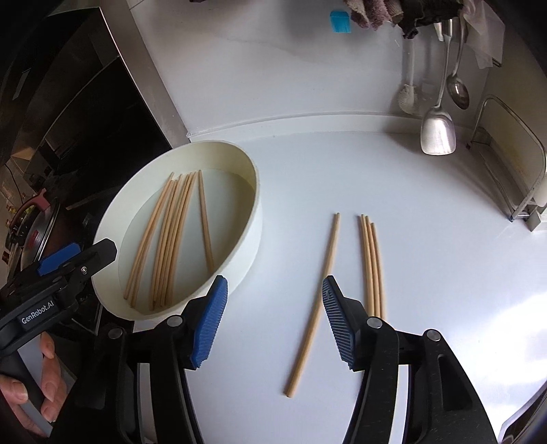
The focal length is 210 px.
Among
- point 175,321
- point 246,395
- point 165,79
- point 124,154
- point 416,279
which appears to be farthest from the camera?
point 124,154

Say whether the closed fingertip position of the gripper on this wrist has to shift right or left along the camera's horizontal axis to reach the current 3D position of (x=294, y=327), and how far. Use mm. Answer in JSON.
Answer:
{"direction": "right", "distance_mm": 21}

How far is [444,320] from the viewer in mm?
172

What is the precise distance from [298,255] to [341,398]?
178mm

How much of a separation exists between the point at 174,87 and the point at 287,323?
1.510 feet

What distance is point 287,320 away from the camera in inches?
8.60

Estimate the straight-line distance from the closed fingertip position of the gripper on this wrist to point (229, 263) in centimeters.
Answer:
6.6

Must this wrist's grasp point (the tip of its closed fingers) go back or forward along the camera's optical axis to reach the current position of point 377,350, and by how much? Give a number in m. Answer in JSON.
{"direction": "back", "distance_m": 0.071}

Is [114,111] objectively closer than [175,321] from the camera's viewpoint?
No

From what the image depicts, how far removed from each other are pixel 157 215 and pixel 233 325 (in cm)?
21.7

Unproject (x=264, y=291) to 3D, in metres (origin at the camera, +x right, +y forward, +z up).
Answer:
(-0.011, 0.242, -0.069)

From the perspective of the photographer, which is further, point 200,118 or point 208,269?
point 200,118

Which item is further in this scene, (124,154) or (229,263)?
(124,154)

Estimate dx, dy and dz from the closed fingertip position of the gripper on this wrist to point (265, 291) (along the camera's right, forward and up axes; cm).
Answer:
(-1.2, 11.2, -3.3)

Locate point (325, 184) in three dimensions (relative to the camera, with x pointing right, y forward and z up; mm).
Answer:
(78, 311, 74)

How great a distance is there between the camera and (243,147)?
0.407m

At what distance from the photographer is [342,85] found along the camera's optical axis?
1.003 ft

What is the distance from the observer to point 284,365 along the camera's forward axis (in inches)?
7.55

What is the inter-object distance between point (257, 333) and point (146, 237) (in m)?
0.221

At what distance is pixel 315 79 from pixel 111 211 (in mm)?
433

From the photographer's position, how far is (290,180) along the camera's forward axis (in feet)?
1.077

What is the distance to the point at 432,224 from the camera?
23.9 cm

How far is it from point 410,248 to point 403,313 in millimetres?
86

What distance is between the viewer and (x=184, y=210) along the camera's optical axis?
0.300 meters

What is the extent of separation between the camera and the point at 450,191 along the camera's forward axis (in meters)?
0.260

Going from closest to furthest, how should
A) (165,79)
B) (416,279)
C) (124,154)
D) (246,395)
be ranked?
(246,395), (416,279), (165,79), (124,154)

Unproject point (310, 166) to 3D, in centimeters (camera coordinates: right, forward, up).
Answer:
(6.0, 33.7, 11.0)
